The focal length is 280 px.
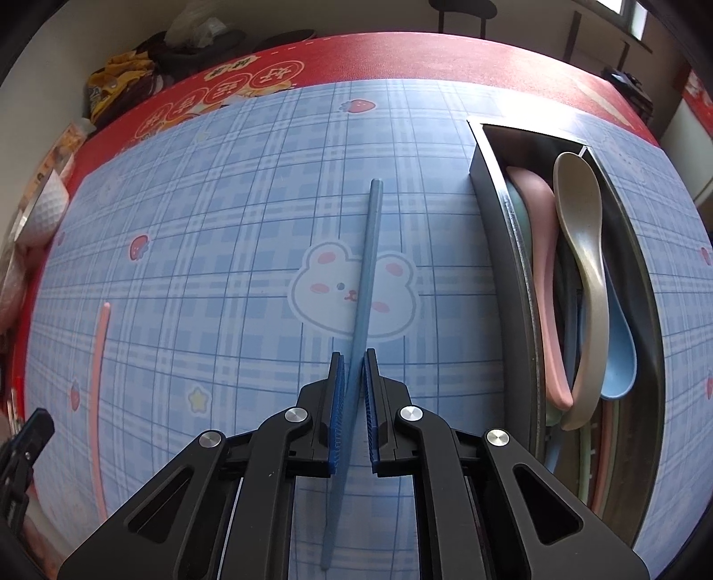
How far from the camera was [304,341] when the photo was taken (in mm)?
135

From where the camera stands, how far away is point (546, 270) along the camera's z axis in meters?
0.11

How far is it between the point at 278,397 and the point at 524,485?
11.3 cm

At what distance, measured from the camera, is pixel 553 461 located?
9.3cm

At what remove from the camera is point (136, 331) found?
152mm

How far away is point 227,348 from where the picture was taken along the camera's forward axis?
0.14 m

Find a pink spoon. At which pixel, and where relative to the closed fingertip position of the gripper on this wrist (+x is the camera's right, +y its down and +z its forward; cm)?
[541,249], offset (9.5, -6.0, -1.4)

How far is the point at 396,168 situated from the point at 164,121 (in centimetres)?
35.4

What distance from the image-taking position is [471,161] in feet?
0.53

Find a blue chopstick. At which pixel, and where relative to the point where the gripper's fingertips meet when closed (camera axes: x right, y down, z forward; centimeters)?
(369, 249), offset (0.9, -6.2, 1.8)

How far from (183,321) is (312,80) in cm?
26.9

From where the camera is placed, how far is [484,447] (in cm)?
6.3

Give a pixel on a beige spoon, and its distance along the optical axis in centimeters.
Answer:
[579, 214], 10.4 centimeters

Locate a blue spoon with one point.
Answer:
[619, 352]

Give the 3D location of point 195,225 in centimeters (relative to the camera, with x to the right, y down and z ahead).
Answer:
(-11.4, -5.2, 17.4)

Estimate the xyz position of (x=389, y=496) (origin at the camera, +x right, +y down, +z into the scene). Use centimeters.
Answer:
(1.8, 9.4, 10.4)

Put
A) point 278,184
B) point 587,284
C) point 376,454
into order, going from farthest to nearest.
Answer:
point 278,184, point 587,284, point 376,454

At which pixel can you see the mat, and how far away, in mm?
(200, 222), 174 mm

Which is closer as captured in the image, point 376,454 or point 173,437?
point 376,454

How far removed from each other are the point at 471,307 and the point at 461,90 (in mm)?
218

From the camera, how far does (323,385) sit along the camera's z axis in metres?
0.10

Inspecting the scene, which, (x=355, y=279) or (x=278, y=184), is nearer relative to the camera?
(x=355, y=279)

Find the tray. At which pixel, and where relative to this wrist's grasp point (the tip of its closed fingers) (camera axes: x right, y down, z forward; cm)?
(490,214), offset (7.2, -8.0, -0.1)
